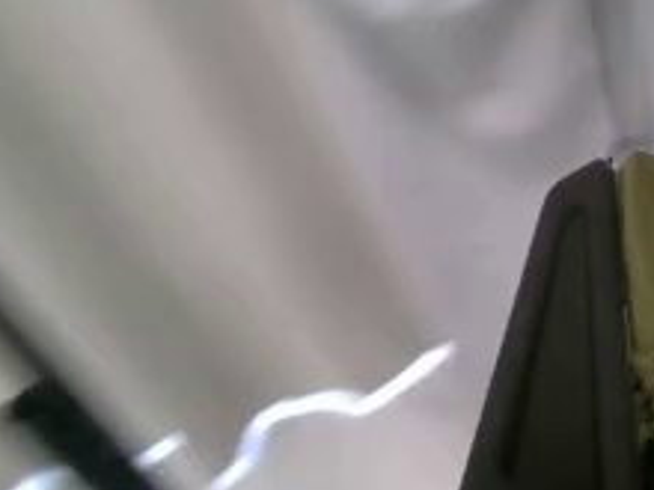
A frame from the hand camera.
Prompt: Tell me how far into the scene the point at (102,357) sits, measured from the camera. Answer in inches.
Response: approximately 51.6 inches

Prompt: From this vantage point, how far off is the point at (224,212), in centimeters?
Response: approximately 119.8 centimeters

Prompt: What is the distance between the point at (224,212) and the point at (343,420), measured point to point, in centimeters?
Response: approximately 39.5 centimeters

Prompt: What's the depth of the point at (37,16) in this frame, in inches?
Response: approximately 40.6 inches

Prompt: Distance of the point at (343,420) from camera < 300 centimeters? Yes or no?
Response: yes

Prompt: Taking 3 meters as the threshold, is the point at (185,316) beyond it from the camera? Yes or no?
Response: no

